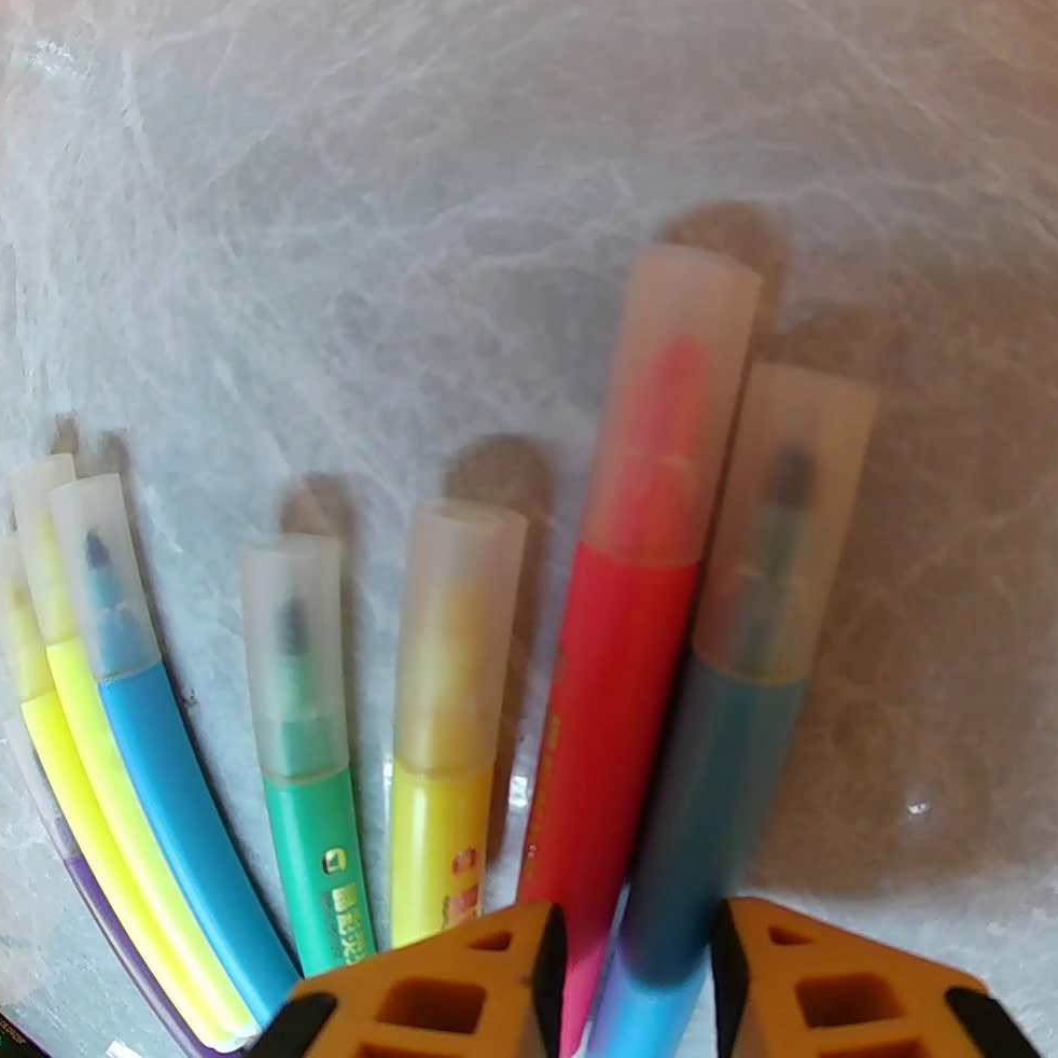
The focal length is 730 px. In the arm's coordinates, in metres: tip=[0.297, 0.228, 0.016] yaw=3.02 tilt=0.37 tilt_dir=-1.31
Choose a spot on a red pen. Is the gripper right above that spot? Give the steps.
Red pen: at (614, 708)
Spot straight below the gripper: (639, 909)
Gap right in the picture ≈ -0.003 m
Gap up in the picture ≈ 0.031 m
Picture right, in the arm's axes = (cos(yaw), sin(yaw)) = (cos(3.02), sin(3.02)) = (-0.993, 0.121)
Picture up, in the arm's axes = (-sin(yaw), cos(yaw)) = (-0.121, -0.993)
Move = gap right × picture right + gap up × picture up = -0.003 × (-0.993, 0.121) + 0.031 × (-0.121, -0.993) = (-0.001, -0.031) m
New position = tip + move = (0.297, 0.228) + (-0.001, -0.031) = (0.296, 0.197) m
Distance to move = √((-0.001)² + (-0.031)²) = 0.031 m
Lined up (within 0.02 m)? 0.031 ≥ 0.02, so no
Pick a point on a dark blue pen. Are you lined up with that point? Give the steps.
Dark blue pen: at (734, 753)
Spot straight below the gripper: (639, 909)
Gap right in the picture ≈ 0.011 m
Gap up in the picture ≈ 0.026 m
Picture right, in the arm's axes = (cos(yaw), sin(yaw)) = (cos(3.02), sin(3.02)) = (-0.993, 0.121)
Picture up, in the arm's axes = (-sin(yaw), cos(yaw)) = (-0.121, -0.993)
Move = gap right × picture right + gap up × picture up = 0.011 × (-0.993, 0.121) + 0.026 × (-0.121, -0.993) = (-0.014, -0.024) m
New position = tip + move = (0.297, 0.228) + (-0.014, -0.024) = (0.283, 0.204) m
Distance to move = √((-0.014)² + (-0.024)²) = 0.028 m
Lined up (within 0.02 m)? 0.028 ≥ 0.02, so no
